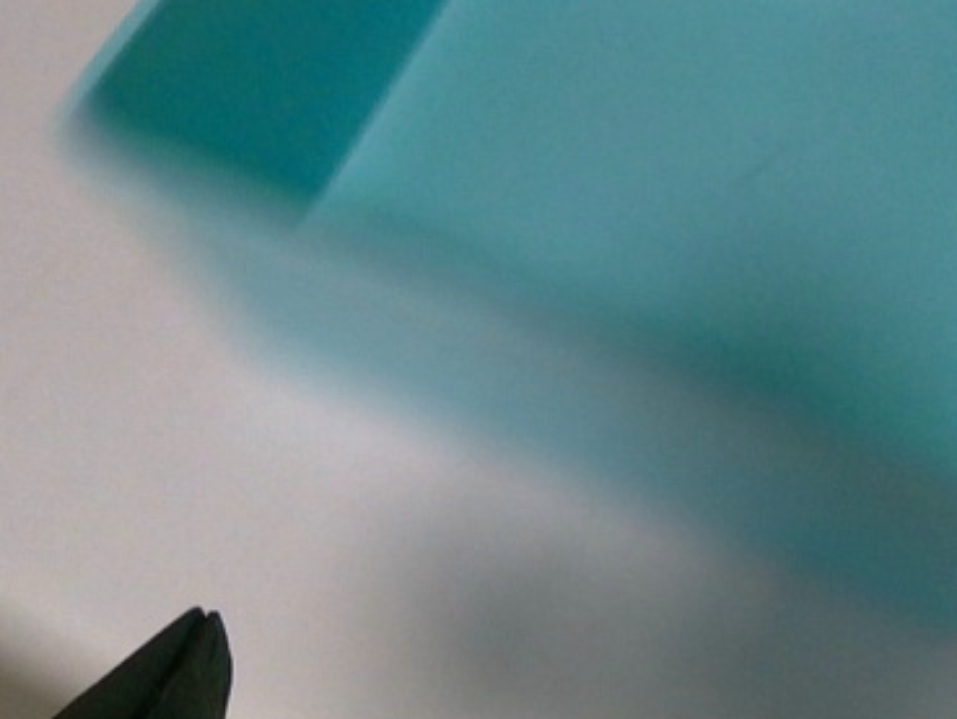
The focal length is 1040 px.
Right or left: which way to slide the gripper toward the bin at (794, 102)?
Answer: right
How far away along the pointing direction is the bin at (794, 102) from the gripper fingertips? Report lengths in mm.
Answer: 258 millimetres
